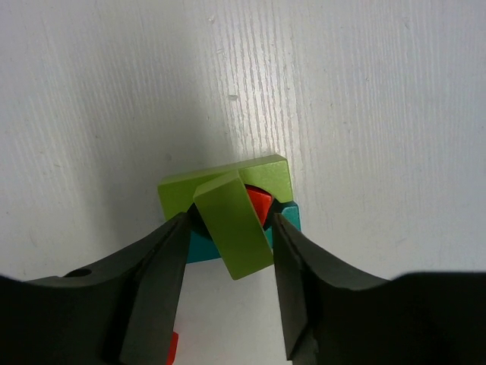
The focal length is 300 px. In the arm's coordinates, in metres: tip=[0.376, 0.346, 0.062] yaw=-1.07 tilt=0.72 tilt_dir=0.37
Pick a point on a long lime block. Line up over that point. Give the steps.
Long lime block: pixel (222, 199)
Going straight down, the gripper lands at: (230, 220)
Offset right in the image ≈ -0.004 m
Offset up in the image ≈ 0.011 m
Image right, in the arm's axes = (cos(yaw), sin(yaw)) = (cos(-1.07), sin(-1.07)) = (0.480, -0.877)
Image up, in the arm's axes = (-sin(yaw), cos(yaw)) = (0.877, 0.480)
Move = offset right * image right + offset up * image up = -0.004 * (0.480, -0.877) + 0.011 * (0.877, 0.480) = (0.008, 0.009) m
Goal = tip + move = (0.376, 0.346) + (0.008, 0.009) = (0.384, 0.355) m
Length of the move = sqrt(0.008^2 + 0.009^2) = 0.012 m
Already lined up (within 0.02 m)? 0.012 < 0.02, so yes
